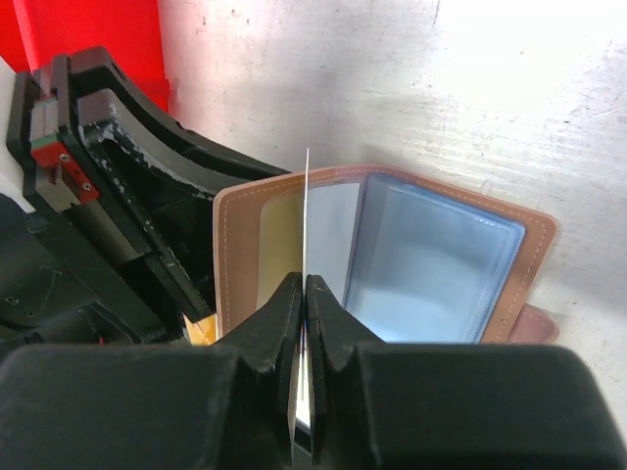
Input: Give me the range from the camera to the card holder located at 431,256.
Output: 17.4 cm
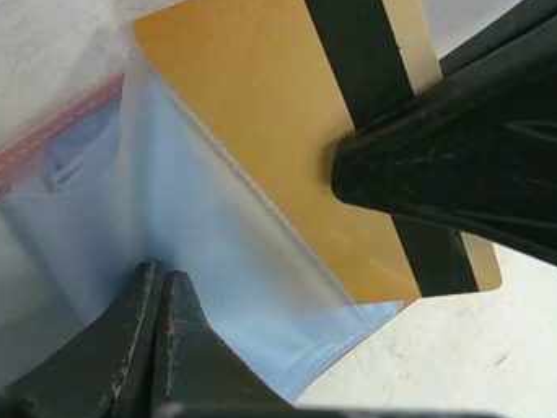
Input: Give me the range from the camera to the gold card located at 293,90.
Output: 12.6 cm
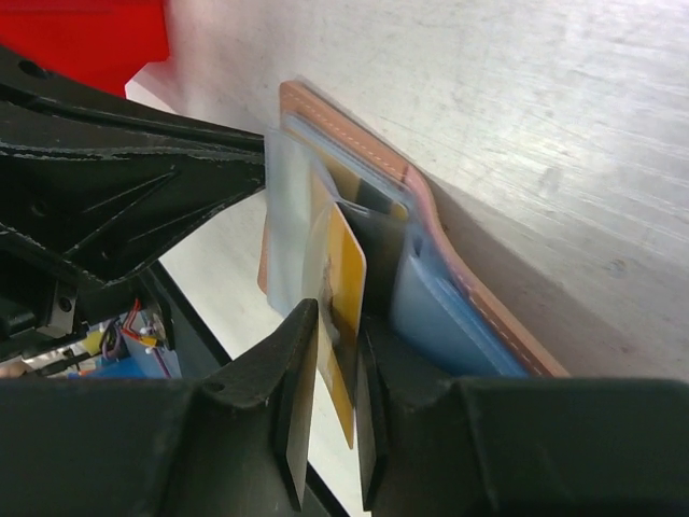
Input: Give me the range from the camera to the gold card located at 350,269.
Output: 11.7 cm
